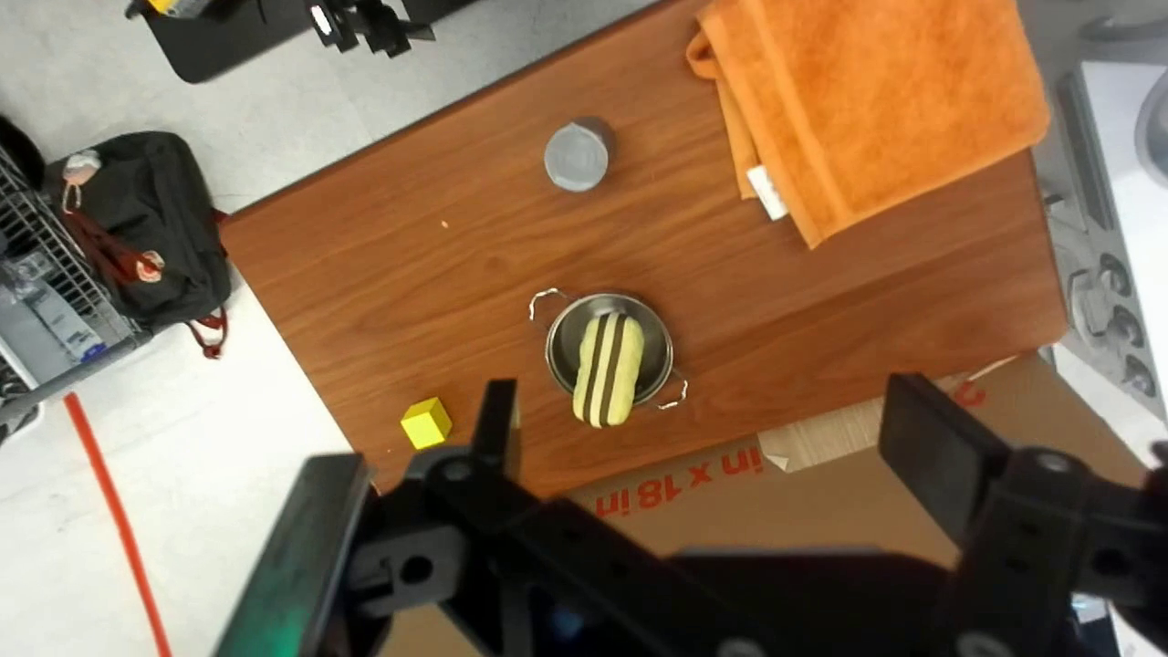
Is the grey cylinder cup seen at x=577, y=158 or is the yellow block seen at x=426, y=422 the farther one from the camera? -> the yellow block
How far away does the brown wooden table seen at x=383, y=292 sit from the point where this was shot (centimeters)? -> about 56.5 cm
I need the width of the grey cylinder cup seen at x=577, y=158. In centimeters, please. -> about 4.4 cm
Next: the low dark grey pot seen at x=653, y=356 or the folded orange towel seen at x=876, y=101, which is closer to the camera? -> the folded orange towel
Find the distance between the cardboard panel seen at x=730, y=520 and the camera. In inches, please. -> about 20.0 in
